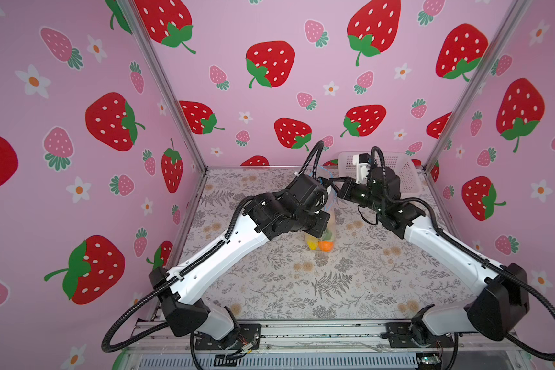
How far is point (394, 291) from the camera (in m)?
0.850
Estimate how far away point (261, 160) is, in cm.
125.8
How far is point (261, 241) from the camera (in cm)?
45.0
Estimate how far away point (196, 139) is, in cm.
114.1
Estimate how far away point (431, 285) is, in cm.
86.4
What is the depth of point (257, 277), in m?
0.885
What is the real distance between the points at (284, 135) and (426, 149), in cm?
71.6
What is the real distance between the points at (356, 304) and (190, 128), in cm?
102.0
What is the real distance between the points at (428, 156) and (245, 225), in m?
1.119
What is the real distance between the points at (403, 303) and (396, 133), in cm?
74.2
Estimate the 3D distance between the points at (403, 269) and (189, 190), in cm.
104.4
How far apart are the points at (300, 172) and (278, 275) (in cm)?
53.1
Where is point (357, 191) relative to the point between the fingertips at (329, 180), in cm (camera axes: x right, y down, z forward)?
6.7, 3.6, -9.3
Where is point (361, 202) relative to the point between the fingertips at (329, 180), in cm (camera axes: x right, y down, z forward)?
7.7, 6.7, -10.0
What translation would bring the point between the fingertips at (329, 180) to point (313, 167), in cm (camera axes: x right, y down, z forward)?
-5.9, -2.3, -17.0
